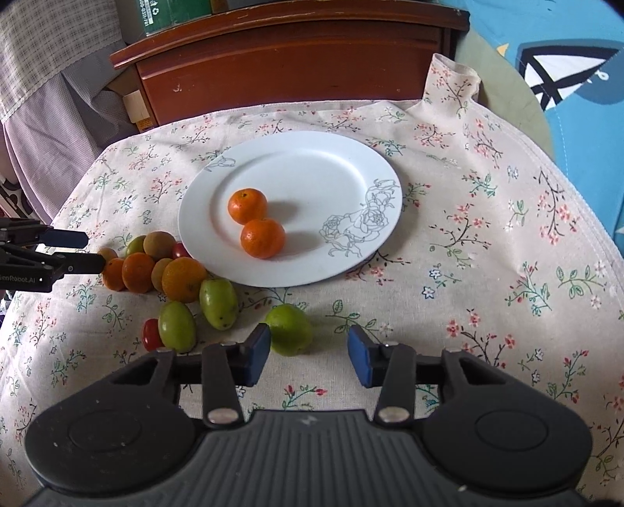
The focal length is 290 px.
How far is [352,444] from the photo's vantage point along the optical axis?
4.8 centimetres

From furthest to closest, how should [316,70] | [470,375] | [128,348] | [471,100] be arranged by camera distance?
[316,70] → [471,100] → [128,348] → [470,375]

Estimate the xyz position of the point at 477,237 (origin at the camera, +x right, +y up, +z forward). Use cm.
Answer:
(14.7, 2.2, 22.0)

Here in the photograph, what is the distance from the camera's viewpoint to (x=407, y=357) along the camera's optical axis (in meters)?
0.085

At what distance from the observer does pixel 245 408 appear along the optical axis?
0.160 meters

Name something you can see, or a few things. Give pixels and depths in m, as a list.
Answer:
- lone green fruit (289, 330): 0.164 m
- white plate (312, 176): 0.279 m

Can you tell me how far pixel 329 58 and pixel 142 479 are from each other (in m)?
0.409

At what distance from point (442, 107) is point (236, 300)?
32.7cm

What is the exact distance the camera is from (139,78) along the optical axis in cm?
32.6

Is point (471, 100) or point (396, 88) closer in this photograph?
point (471, 100)

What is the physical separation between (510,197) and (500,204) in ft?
0.069

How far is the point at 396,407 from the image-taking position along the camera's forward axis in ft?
0.196

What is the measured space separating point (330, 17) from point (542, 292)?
35.2 cm

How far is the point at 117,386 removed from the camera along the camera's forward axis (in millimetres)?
58

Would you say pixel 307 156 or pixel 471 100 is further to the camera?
pixel 307 156

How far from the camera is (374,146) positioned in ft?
0.967

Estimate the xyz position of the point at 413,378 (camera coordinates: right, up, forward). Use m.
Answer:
(0.029, -0.032, 0.072)

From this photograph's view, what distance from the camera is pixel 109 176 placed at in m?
0.352
